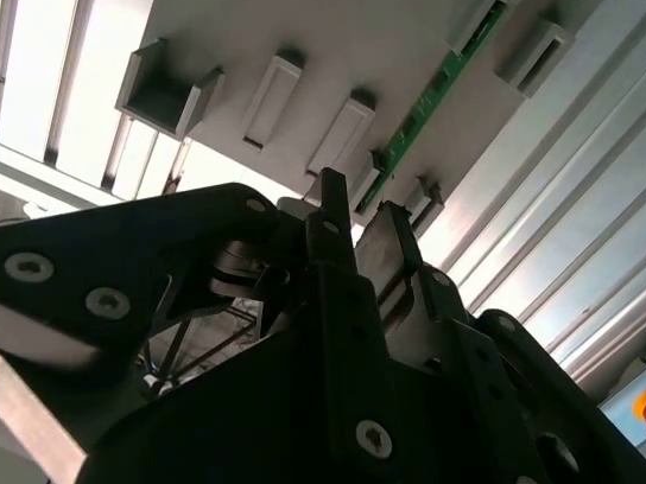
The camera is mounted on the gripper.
Input: Which of these is closer to the viewer: the point at (567, 360) or the point at (504, 150)? Reply in plain English.
Output: Checking the point at (567, 360) against the point at (504, 150), the one with less depth is the point at (504, 150).
Input: Give me the depth of the point at (2, 235). Reply in plain English.
Output: The picture puts the point at (2, 235) at a depth of 7.5 cm.
Input: please estimate depth for the point at (616, 259)
Reply in plain English.
Output: The point at (616, 259) lies at roughly 33.0 cm from the camera.
